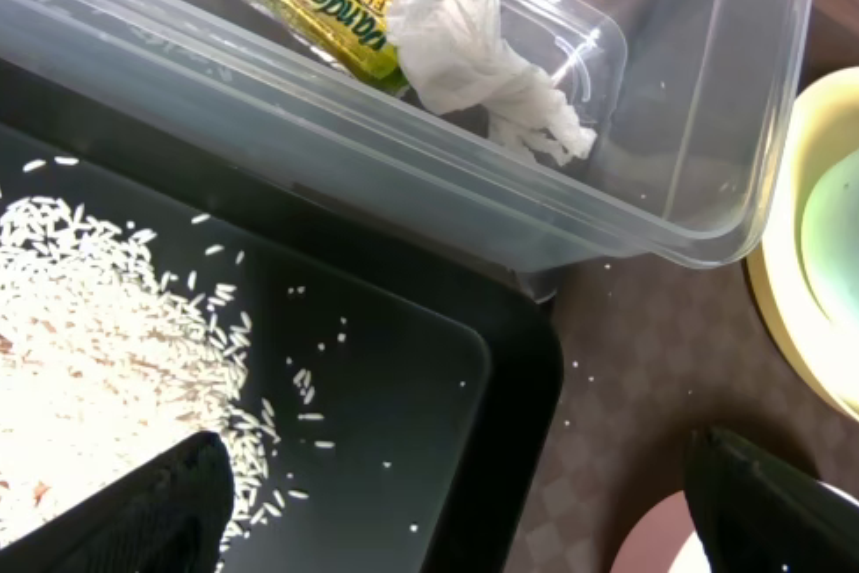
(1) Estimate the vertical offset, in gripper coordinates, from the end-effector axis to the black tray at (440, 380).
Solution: Shift 2.4 inches down.
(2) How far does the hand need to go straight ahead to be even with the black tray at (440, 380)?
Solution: 3.9 inches more.
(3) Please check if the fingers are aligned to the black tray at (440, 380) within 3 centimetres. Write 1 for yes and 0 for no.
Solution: 0
